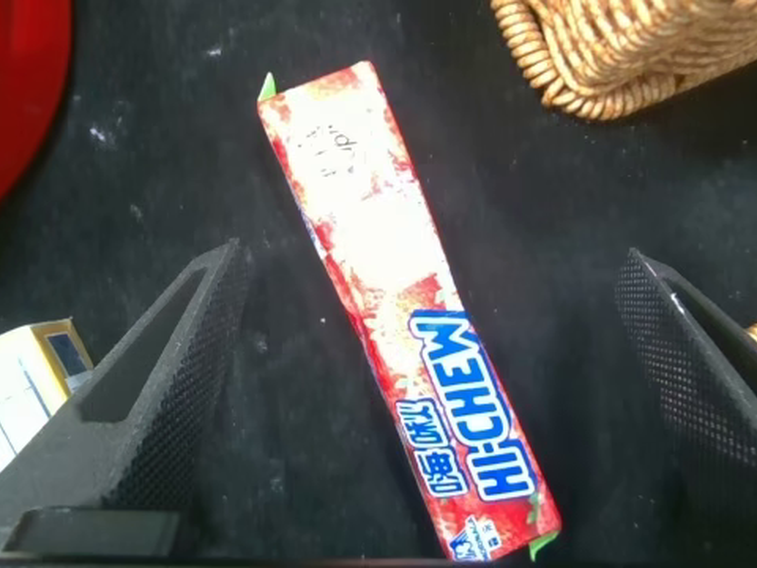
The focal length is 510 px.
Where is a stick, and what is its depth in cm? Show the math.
Position in the image: (404, 308)
Edges: (360, 337), (459, 296)
Span in pixels = sqrt((459 - 360)^2 + (337 - 296)^2) = 107 px
True span: about 2.4 cm
Distance from the camera = focal length * true span / span in pixels = 510 * 2.4 / 107 = 11.4 cm
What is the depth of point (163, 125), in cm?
12.5
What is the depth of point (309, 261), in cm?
13.0
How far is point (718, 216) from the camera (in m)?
0.143
